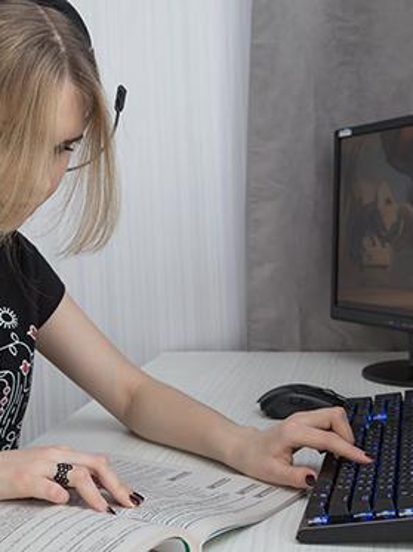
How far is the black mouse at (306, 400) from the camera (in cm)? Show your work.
Edge pixels: (262, 414), (345, 397)
Real size ≈ 10.8 cm
Size in the image = √((345 - 262)² + (414 - 397)²) = 85 px
Focal length ≈ 940 px
Depth = focal length × real size / size in the image = 940 × 10.8 / 85 = 119.4 cm
